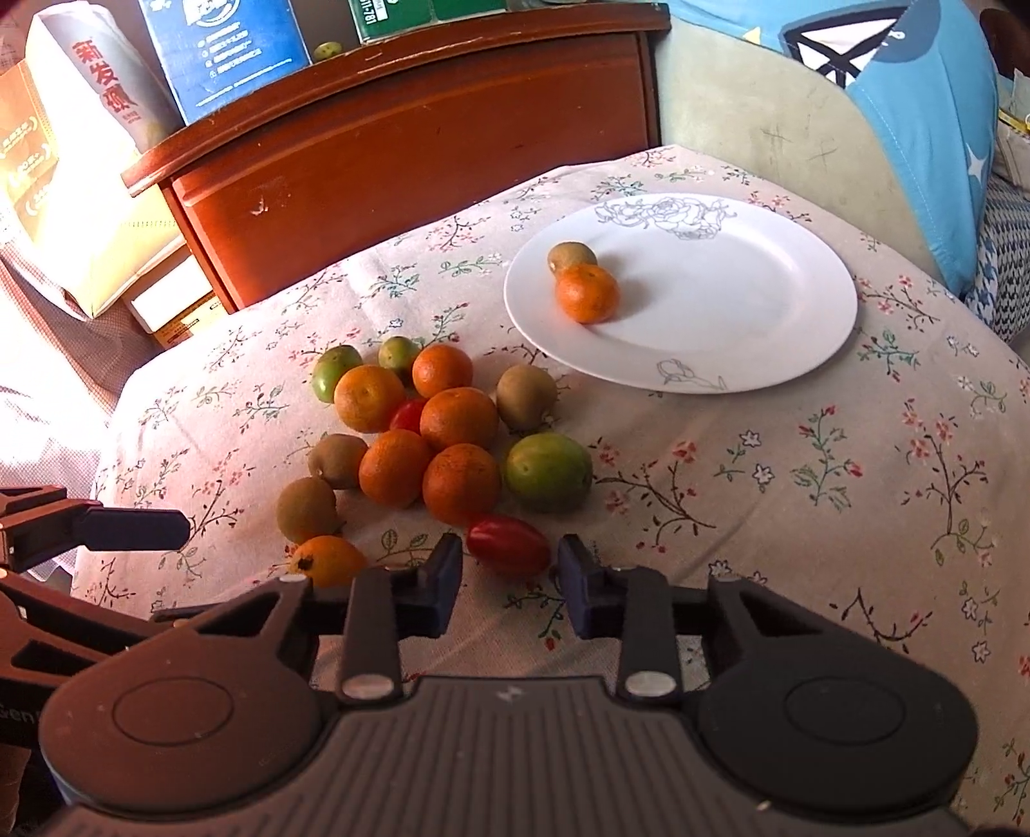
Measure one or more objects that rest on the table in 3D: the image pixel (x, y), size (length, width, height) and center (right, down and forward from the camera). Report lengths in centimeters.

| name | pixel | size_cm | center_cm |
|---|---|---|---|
| red tomato | [508, 546] | [2.7, 1.9, 1.6] | [-0.1, 4.7, 16.4] |

